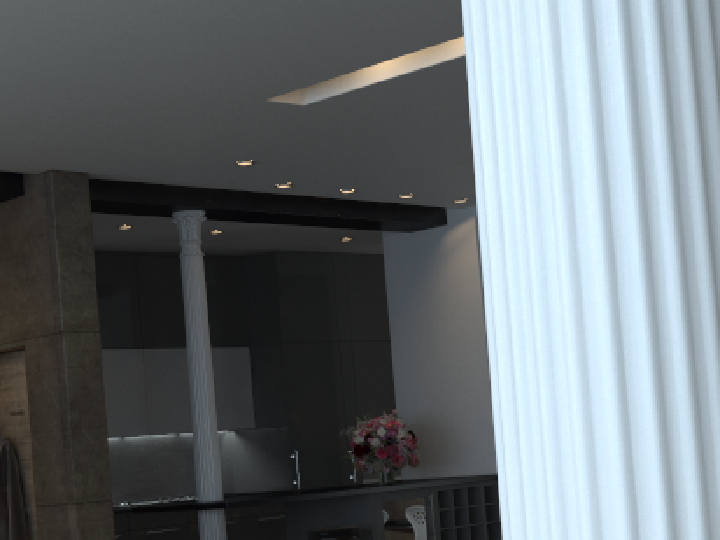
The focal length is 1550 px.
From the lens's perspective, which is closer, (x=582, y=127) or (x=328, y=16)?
(x=582, y=127)

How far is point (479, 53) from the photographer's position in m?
0.99

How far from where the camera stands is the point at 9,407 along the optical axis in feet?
31.7

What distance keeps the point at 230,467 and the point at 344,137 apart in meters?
5.58

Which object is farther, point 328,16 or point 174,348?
point 174,348

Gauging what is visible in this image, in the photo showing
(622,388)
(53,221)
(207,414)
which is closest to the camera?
(622,388)

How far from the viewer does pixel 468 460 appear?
11951 millimetres

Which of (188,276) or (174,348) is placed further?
(174,348)

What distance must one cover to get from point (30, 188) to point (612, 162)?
8702 mm

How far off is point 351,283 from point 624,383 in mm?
13250

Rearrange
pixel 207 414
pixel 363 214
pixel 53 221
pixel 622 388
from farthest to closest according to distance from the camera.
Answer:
1. pixel 363 214
2. pixel 207 414
3. pixel 53 221
4. pixel 622 388

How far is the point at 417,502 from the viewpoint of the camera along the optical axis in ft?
36.6

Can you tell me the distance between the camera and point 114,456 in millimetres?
12970

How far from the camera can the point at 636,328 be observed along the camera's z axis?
918 millimetres

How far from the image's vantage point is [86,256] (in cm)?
931

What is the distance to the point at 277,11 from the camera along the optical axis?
6.37 m

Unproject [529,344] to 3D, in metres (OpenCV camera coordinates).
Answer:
(0.10, 0.05, 0.95)

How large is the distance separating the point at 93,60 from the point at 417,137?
108 inches

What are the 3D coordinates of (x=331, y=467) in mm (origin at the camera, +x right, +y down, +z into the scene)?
(-248, 1745, 13668)

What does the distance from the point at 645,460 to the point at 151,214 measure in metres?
9.74

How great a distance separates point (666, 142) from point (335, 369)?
1298 centimetres

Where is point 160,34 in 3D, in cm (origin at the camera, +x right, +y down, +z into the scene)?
(-83, -98, 656)

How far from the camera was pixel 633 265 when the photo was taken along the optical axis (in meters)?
0.92
